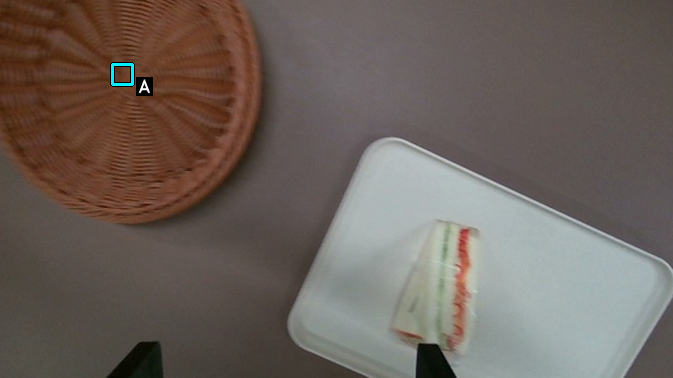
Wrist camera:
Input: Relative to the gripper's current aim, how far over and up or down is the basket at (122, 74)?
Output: left by 8 inches, up by 6 inches
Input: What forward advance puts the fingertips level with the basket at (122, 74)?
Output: 13 inches
